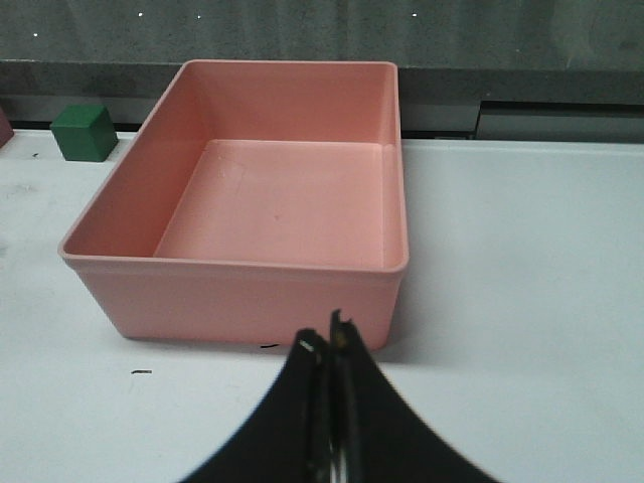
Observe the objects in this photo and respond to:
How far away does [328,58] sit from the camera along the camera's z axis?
1.937 ft

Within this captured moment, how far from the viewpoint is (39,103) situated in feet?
2.105

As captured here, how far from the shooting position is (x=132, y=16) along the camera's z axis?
2.291ft

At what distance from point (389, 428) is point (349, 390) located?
13 millimetres

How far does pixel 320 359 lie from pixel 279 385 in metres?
0.012

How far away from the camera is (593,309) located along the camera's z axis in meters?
0.424

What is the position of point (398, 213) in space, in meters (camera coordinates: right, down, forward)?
(0.061, -0.012, 0.374)

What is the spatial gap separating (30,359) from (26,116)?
394 millimetres

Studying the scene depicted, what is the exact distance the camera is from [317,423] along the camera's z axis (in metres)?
0.079

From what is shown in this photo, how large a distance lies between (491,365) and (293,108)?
0.365 meters

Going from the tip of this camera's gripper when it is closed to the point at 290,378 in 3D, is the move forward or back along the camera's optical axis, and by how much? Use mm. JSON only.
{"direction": "back", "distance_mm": 28}

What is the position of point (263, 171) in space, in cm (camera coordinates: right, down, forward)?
(-6.5, -6.8, 57.8)

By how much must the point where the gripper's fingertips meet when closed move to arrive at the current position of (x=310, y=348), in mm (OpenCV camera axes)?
(-5, -8, -17)

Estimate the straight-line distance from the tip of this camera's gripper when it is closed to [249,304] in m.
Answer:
0.252

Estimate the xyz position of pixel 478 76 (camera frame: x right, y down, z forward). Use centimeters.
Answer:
(18.0, -17.2, 56.2)

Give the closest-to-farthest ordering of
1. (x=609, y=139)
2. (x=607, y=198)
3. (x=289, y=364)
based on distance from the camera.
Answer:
(x=289, y=364) → (x=607, y=198) → (x=609, y=139)

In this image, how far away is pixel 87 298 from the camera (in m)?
0.446

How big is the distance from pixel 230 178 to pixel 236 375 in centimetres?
25.5

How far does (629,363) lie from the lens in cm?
38.4

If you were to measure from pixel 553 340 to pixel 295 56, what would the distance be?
0.415 meters

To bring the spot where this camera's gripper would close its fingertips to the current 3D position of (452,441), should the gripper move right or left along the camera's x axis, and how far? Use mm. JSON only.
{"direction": "right", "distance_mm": 89}

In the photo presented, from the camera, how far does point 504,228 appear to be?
0.501 m

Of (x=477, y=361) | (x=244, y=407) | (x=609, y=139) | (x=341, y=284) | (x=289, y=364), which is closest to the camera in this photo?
(x=289, y=364)

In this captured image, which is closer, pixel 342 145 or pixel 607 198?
pixel 607 198

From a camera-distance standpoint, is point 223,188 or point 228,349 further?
point 223,188

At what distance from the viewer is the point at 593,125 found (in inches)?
23.69

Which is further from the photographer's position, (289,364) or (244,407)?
(244,407)
